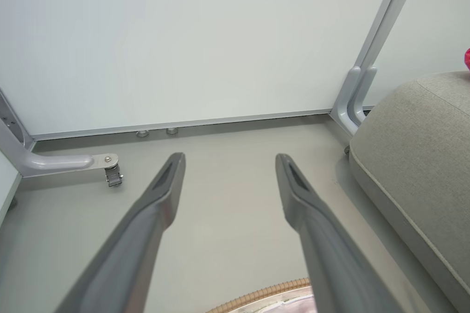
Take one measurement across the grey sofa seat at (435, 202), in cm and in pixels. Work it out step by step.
Physical size ~ 43.5 cm
Edge pixels: (435, 74), (435, 280)
Apparent size = 280 - 74 = 206 px
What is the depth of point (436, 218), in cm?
41.9
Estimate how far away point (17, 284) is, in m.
0.453
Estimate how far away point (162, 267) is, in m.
0.501
